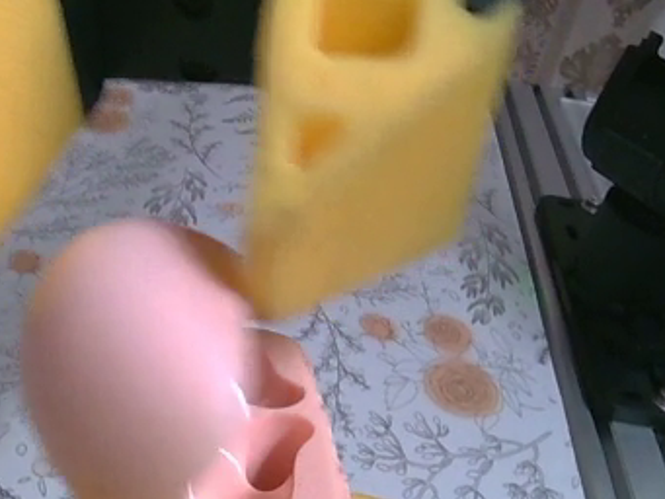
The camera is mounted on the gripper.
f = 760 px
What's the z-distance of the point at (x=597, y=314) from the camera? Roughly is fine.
45 cm
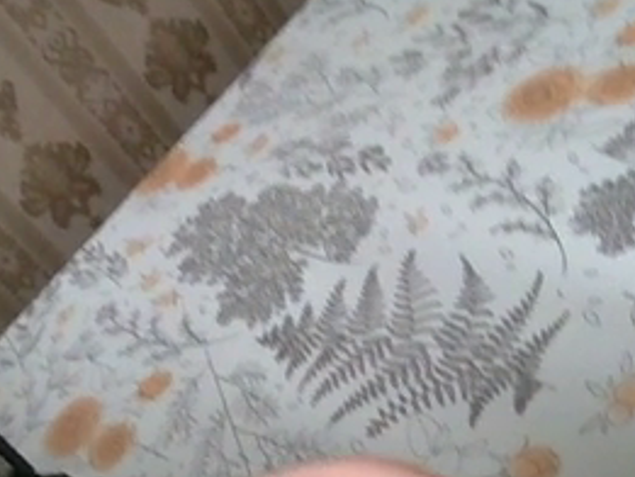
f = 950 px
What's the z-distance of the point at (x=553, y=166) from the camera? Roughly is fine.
46 cm
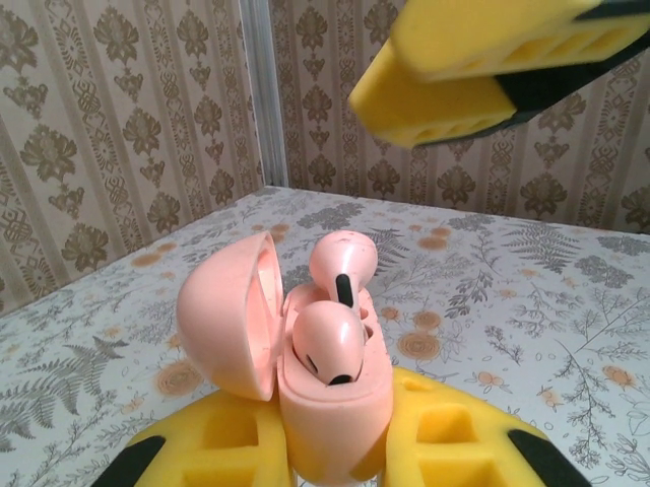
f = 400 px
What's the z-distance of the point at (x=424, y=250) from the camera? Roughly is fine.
54 cm
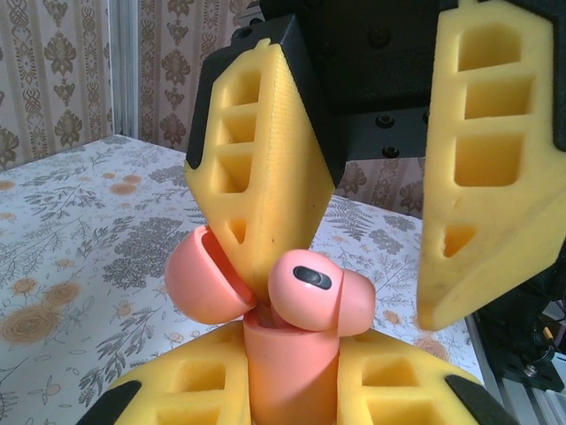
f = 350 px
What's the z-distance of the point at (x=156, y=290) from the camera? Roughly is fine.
38 cm
